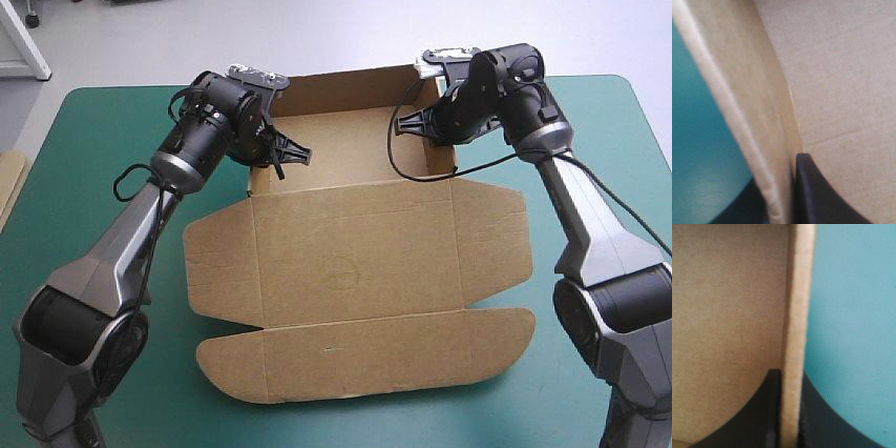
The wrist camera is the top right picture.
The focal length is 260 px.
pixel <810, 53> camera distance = 28 centimeters.
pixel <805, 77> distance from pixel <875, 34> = 8 centimeters.
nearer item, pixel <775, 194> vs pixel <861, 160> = Pixel <775, 194>.
